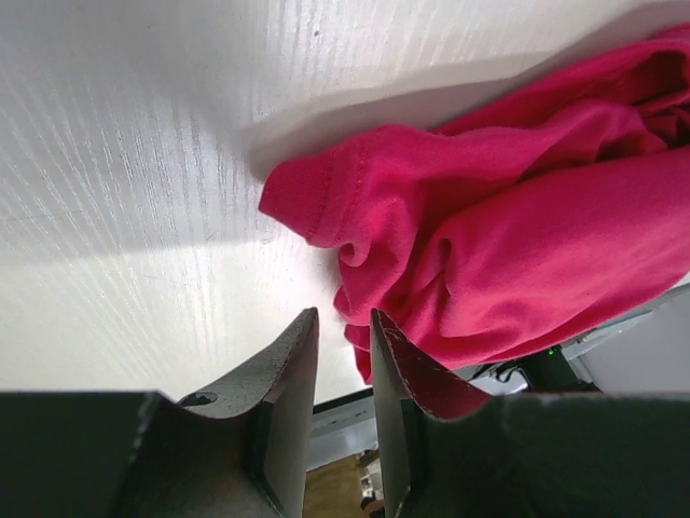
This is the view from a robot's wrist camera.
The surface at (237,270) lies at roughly 17.6 cm from the camera.
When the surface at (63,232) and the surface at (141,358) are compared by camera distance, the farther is the surface at (141,358).
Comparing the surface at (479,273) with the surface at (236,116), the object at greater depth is the surface at (479,273).
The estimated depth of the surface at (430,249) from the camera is 13.9 cm.
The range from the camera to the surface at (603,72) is 13.8 cm.
